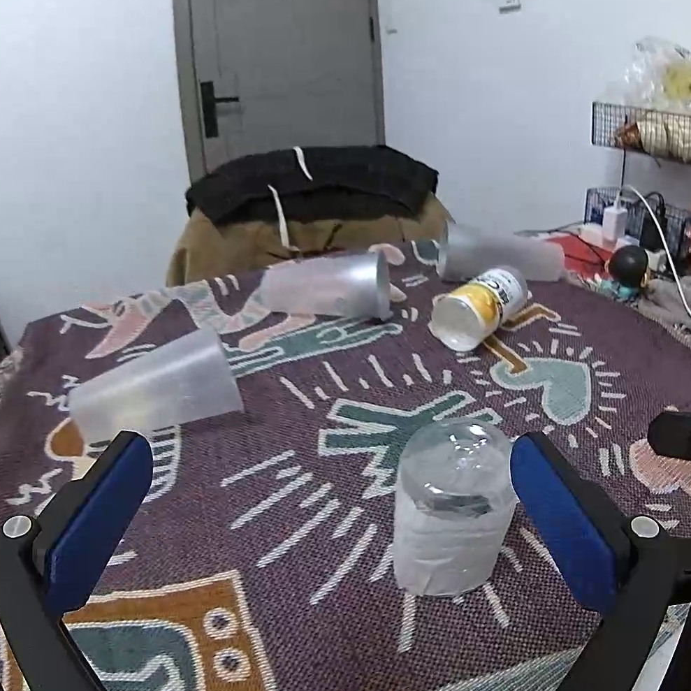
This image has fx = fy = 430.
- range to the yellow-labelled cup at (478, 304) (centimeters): 42.1
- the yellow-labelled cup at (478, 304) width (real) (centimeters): 6.0
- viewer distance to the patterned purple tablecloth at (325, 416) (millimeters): 372
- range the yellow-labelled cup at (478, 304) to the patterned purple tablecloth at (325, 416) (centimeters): 19.1
